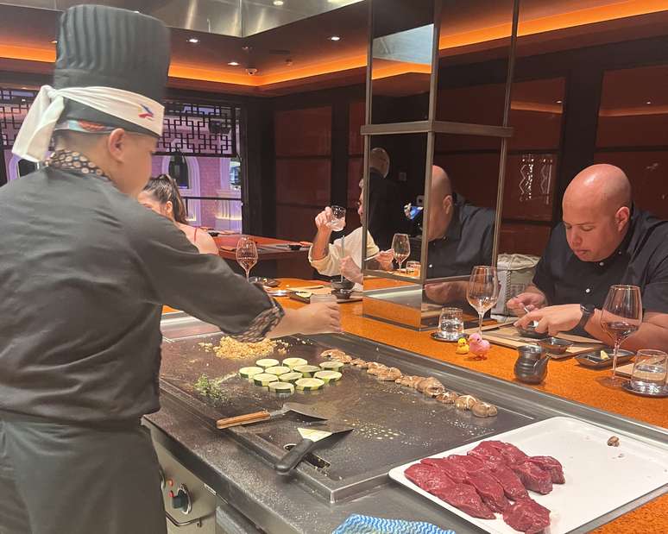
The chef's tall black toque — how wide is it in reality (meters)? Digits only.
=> 0.21
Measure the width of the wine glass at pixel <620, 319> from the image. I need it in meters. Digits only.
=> 0.09
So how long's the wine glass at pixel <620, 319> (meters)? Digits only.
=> 0.23
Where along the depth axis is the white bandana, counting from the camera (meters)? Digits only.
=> 1.52
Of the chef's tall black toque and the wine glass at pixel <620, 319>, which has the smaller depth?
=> chef's tall black toque
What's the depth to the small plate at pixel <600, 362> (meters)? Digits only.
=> 2.10
